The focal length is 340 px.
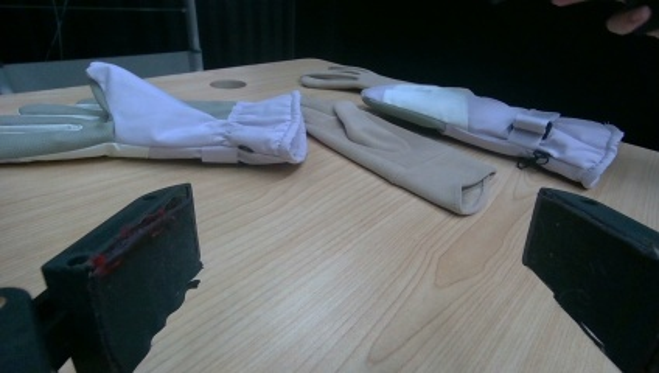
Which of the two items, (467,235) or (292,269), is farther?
(467,235)

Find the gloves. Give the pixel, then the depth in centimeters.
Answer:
(397, 153), 29.5 centimeters

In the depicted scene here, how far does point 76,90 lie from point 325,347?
0.44 metres

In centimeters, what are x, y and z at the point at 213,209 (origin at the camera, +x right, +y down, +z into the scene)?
(-7.4, 1.5, 21.8)

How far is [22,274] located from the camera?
161 millimetres

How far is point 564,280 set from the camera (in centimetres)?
7.6

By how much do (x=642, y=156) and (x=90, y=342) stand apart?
0.48 m

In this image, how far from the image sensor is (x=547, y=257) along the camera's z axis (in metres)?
0.08

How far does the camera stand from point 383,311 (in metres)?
0.16

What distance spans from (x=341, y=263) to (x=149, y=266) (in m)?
0.13

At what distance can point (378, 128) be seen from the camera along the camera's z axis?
31.6 cm

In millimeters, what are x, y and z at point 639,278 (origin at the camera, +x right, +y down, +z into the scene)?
(57, 17, 61)

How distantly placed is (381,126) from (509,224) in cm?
14.7

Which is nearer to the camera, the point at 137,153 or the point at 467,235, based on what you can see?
the point at 467,235

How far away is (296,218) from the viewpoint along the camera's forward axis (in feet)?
0.71

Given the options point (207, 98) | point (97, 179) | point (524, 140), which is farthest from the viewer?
point (207, 98)

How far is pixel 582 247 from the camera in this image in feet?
0.23

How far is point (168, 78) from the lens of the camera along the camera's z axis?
478 mm
